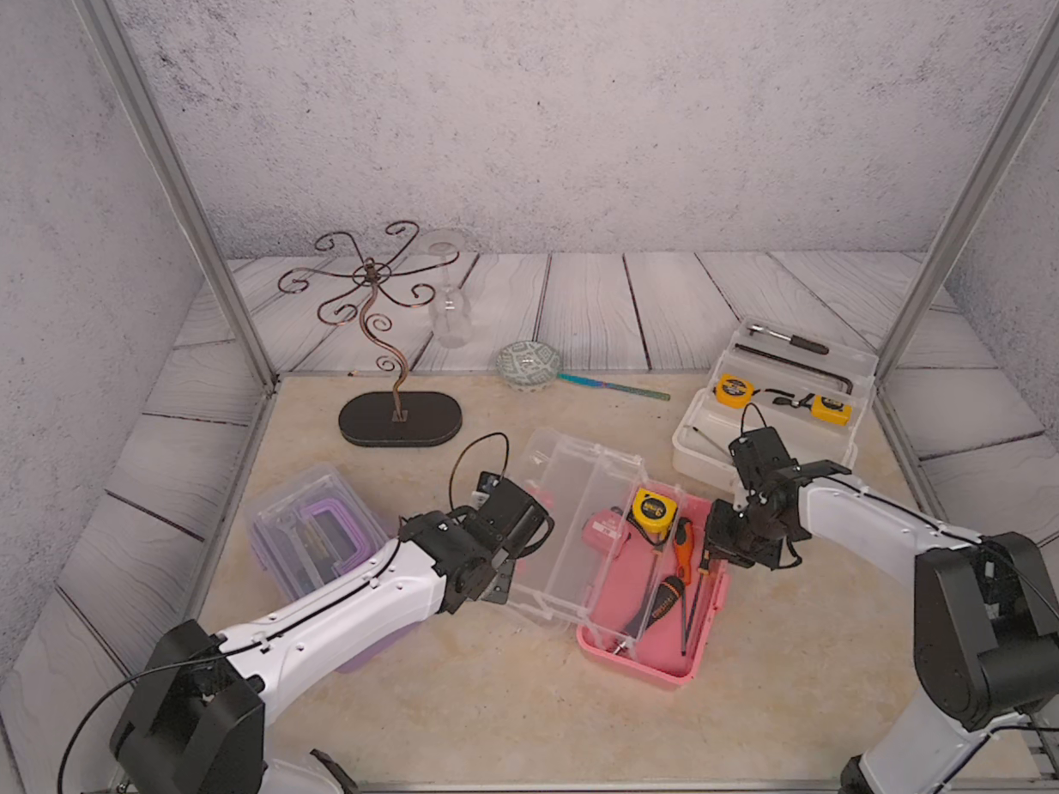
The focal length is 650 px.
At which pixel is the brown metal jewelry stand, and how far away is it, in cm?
(400, 418), 114.4 cm
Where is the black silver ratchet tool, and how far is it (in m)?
(753, 328), 1.138 m
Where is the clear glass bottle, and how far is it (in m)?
(451, 315), 1.070 m
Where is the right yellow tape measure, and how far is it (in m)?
(842, 416), 1.039 m
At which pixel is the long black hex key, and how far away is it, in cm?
(849, 383), 106.2 cm
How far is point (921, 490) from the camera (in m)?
1.099
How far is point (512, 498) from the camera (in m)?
0.659
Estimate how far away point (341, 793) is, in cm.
63.3
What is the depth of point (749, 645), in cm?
89.9
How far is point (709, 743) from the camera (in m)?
0.817
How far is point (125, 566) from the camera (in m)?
0.846
